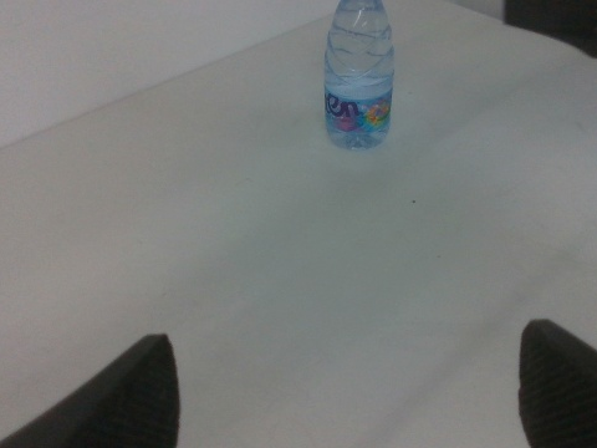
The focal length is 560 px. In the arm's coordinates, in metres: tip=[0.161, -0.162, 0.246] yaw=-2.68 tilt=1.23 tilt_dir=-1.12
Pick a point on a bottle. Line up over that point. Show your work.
Bottle: pixel (360, 77)
Where the gripper would land: below the image
Offset right in the image ≈ 0.023 m
Offset up in the image ≈ 0.395 m
Image right, in the arm's axes = (cos(yaw), sin(yaw)) = (cos(-2.68), sin(-2.68)) = (-0.895, -0.445)
Image up, in the arm's axes = (-sin(yaw), cos(yaw)) = (0.445, -0.895)
Move = offset right × image right + offset up × image up = 0.023 × (-0.895, -0.445) + 0.395 × (0.445, -0.895) = (0.155, -0.364) m
Goal = tip + move = (0.161, -0.162) + (0.155, -0.364) = (0.316, -0.526) m
Length of the move = √(0.155² + (-0.364)²) = 0.396 m
Already lined up (within 0.02 m)? 0.396 ≥ 0.02, so no
